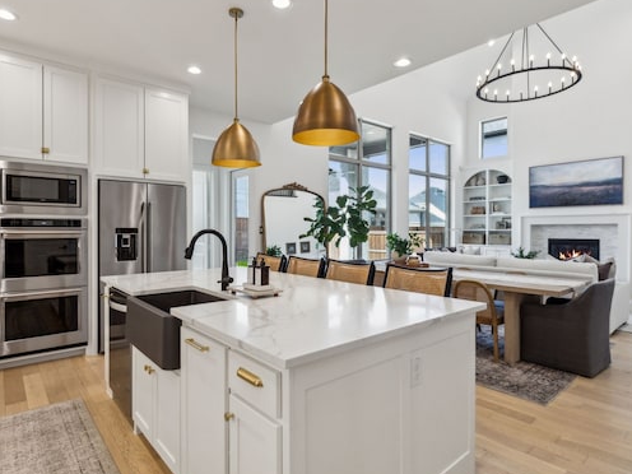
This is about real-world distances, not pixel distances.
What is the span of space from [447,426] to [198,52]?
11.3ft

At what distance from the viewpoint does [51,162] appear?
340 centimetres

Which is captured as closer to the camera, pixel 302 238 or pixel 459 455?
pixel 459 455

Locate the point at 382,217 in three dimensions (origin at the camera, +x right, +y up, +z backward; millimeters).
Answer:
(1328, 395, -7707)

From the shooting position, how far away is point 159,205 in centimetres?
402

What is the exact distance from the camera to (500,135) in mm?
9347

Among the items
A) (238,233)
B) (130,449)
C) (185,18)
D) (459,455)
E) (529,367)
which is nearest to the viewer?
(459,455)

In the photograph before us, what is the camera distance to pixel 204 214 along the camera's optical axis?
19.8ft

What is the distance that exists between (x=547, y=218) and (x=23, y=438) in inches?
344

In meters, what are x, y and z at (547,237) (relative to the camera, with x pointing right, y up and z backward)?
(4.72, -0.01, -8.01)

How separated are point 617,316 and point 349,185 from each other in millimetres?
4273

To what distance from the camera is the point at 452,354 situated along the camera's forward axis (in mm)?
1754

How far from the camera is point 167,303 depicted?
258 centimetres

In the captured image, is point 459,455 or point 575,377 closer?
point 459,455

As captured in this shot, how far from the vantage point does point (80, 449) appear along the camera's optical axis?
7.07 feet

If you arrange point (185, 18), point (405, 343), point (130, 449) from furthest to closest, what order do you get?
point (185, 18) → point (130, 449) → point (405, 343)

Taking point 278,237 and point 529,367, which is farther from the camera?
point 278,237

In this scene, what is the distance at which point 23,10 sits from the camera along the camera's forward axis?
269 centimetres

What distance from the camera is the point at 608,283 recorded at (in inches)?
134

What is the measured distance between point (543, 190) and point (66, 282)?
27.6ft

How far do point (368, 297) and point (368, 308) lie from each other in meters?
0.31

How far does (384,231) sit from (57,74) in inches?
227

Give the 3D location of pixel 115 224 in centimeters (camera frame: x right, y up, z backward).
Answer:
(-199, 12, -374)
